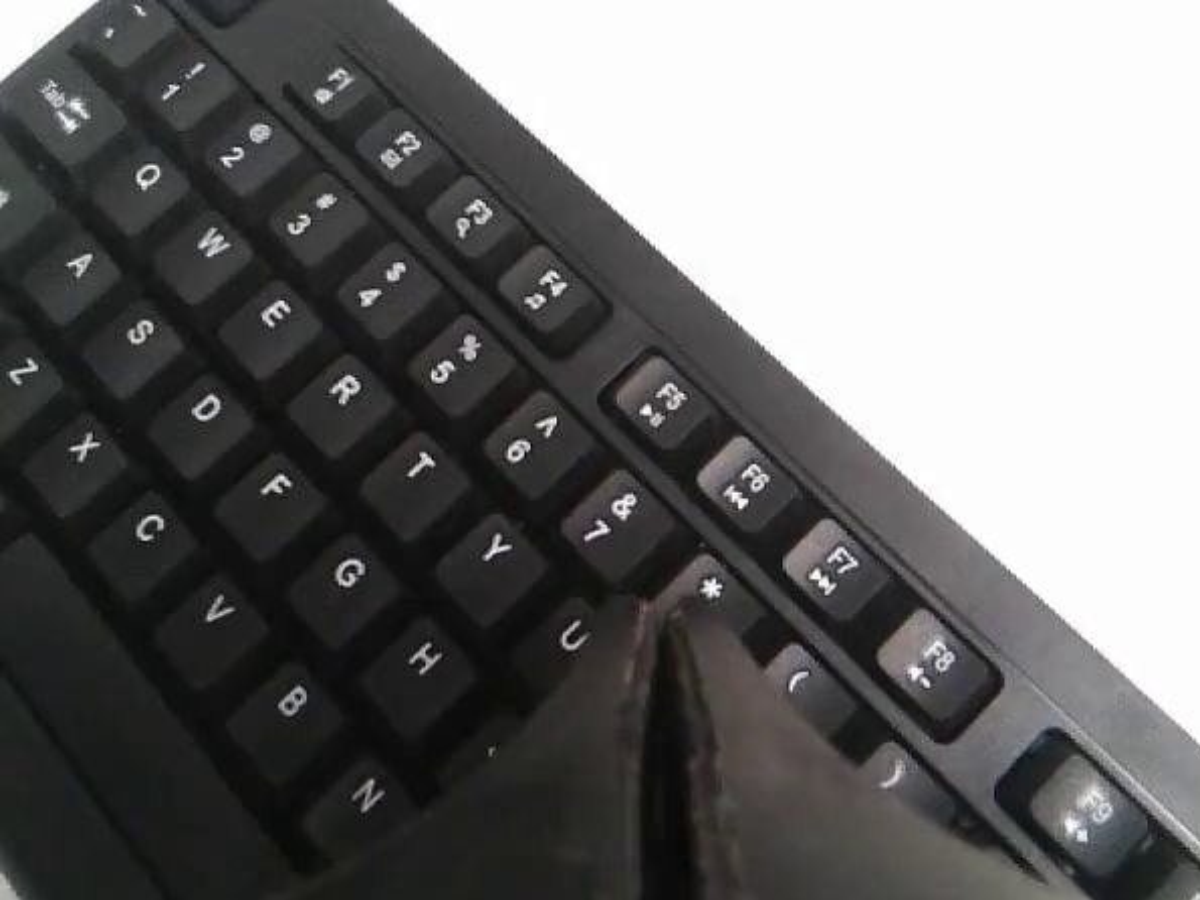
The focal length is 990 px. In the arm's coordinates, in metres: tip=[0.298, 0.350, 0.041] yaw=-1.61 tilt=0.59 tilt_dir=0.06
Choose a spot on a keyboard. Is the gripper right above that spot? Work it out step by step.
Keyboard: pixel (360, 402)
Where the gripper would land: (663, 713)
Gap right in the picture ≈ -0.051 m
Gap up in the picture ≈ 0.049 m
Picture right, in the arm's axes = (cos(yaw), sin(yaw)) = (cos(-1.61), sin(-1.61)) = (-0.039, -0.999)
Picture up, in the arm's axes = (-sin(yaw), cos(yaw)) = (0.999, -0.039)
Move = gap right * picture right + gap up * picture up = -0.051 * (-0.039, -0.999) + 0.049 * (0.999, -0.039) = (0.051, 0.049) m
New position = tip + move = (0.298, 0.350) + (0.051, 0.049) = (0.349, 0.399) m
Distance to move = sqrt(0.051^2 + 0.049^2) = 0.071 m
Lined up (within 0.02 m)? 0.071 >= 0.02, so no
